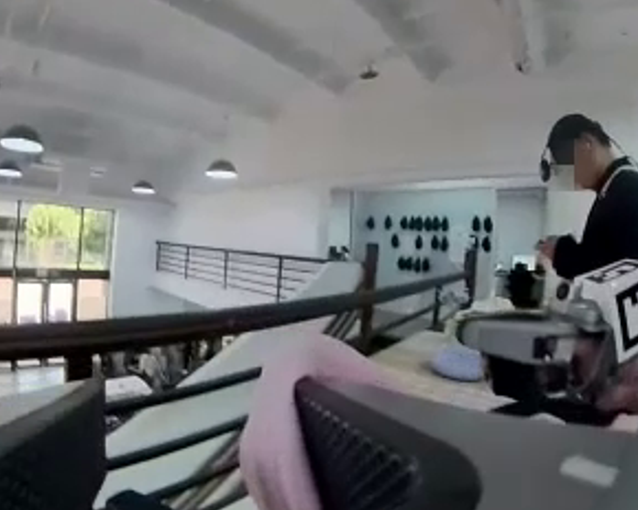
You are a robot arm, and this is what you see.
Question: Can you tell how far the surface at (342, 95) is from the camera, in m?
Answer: Looks like 5.53 metres.

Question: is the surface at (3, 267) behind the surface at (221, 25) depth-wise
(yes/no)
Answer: yes

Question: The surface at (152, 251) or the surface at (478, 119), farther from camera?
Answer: The surface at (152, 251) is farther.

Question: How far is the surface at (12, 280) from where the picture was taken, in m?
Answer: I'd say 5.23 metres.

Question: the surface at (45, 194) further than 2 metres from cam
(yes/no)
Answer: yes

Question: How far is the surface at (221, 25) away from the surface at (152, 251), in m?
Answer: My estimate is 5.07 metres.

